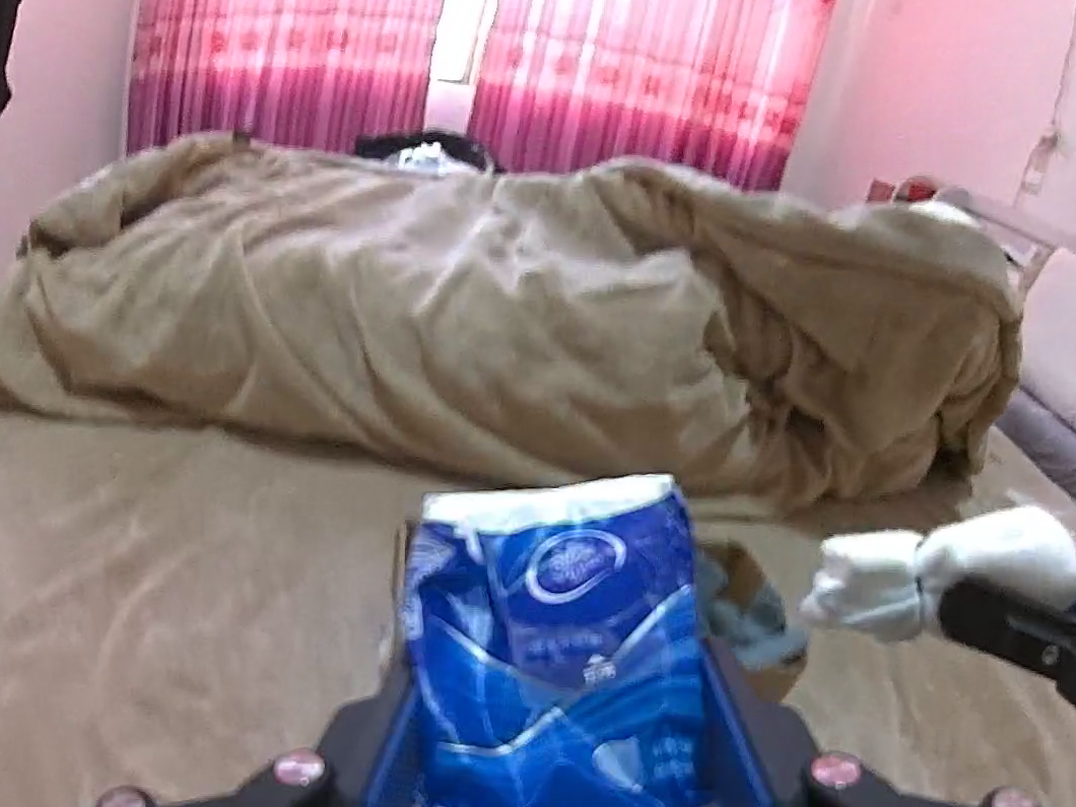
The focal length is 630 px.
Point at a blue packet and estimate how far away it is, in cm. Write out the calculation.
Location: (547, 604)
Edge pixels: (416, 678), (699, 655)
Size in pixels = √((699 − 416)² + (678 − 655)²) = 284 px
Real size ≈ 5.2 cm
Distance from the camera = focal length × real size ÷ size in pixels = 630 × 5.2 ÷ 284 = 11.5 cm
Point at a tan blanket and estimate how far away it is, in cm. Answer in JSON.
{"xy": [631, 316], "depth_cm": 53.8}
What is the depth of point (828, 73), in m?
2.400
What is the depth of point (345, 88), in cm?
211.4
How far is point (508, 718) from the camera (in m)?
0.105
